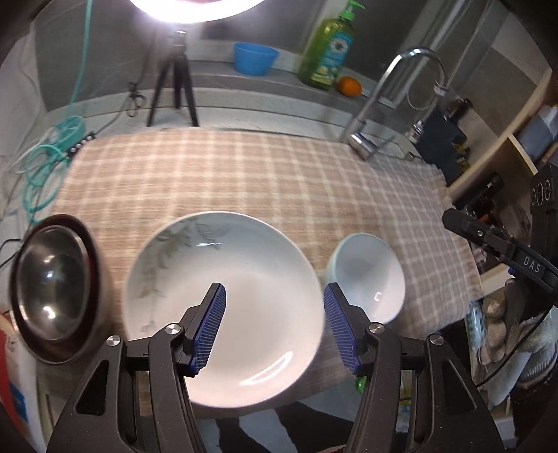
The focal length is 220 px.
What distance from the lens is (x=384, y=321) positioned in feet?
0.65

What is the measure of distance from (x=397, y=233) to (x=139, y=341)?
1.347 ft

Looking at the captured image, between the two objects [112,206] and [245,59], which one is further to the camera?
[245,59]

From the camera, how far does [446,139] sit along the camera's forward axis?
1.603 feet

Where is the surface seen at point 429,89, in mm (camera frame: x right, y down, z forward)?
(534, -493, 471)

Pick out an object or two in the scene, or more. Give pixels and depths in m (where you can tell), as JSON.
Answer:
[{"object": "checked cloth", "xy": [244, 174], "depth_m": 0.313}, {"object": "pale blue bowl", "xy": [366, 275], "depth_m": 0.262}, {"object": "shelf", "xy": [506, 139]}, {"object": "steel bowl", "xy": [52, 286]}]

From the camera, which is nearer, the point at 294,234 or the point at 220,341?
the point at 220,341

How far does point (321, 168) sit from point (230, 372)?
13.75 inches

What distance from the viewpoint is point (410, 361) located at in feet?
0.20

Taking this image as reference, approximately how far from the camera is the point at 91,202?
21.7cm

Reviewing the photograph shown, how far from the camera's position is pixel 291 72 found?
0.49 m

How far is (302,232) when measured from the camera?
0.29 meters

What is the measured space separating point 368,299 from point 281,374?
149mm

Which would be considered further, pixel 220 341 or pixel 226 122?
pixel 226 122

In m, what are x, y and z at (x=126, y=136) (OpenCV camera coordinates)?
(-0.268, -0.171, 0.290)

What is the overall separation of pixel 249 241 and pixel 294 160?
0.677ft

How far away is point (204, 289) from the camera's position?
196mm

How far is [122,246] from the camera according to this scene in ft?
0.69
